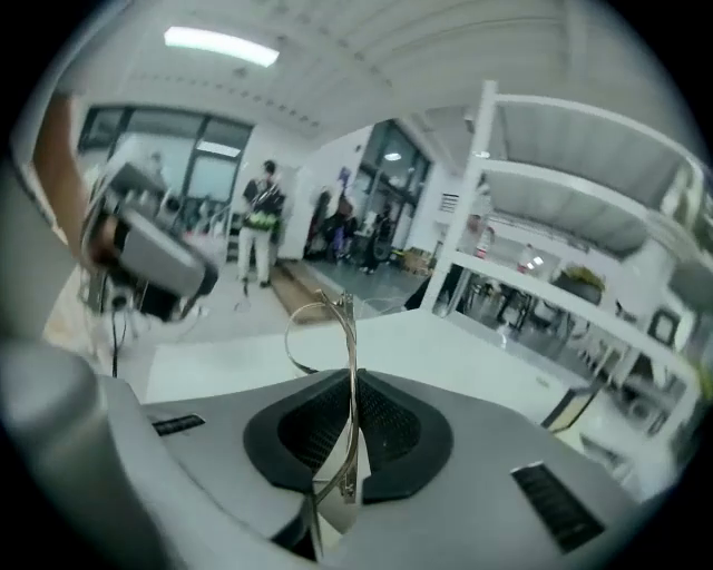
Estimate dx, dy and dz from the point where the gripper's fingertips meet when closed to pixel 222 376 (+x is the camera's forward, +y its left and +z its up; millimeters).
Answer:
(72, 179, -75)

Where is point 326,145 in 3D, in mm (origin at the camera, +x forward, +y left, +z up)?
(2917, 620, 2933)

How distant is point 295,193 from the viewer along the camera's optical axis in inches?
106.06

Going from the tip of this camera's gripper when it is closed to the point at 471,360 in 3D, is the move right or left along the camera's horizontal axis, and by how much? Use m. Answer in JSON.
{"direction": "right", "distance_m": 0.316}

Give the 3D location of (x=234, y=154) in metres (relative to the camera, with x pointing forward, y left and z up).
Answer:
(2.085, 2.110, 2.258)

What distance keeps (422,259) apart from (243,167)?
4.930 m

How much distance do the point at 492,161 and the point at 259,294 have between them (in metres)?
2.567

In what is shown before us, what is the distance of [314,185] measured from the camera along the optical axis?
3121 millimetres

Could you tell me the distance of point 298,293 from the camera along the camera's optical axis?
211.2 cm

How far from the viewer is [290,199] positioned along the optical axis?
2.608 meters

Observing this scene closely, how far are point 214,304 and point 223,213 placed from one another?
171.6 centimetres

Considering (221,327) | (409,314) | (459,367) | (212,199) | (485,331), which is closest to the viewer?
(459,367)

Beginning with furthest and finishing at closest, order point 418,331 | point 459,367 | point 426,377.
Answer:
point 418,331 → point 459,367 → point 426,377

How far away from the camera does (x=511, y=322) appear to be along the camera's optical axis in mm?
2595

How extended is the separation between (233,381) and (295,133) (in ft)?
12.872

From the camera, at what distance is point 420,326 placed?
0.515 m

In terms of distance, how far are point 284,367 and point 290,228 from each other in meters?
2.980

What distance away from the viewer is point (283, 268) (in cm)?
267.8

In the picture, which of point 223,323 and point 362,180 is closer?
point 223,323

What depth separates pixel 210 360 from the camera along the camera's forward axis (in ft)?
0.633

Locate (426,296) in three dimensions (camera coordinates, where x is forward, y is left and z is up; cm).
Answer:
(70.4, -30.5, -5.4)

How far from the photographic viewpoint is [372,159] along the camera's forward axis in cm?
392.8

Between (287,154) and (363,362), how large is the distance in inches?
145.40

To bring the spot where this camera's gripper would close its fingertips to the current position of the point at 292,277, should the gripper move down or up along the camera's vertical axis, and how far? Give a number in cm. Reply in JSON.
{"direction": "up", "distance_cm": 15.1}

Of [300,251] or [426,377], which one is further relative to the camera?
[300,251]

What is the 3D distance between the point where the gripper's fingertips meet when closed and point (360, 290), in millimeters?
2240

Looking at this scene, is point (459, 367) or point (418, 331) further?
point (418, 331)
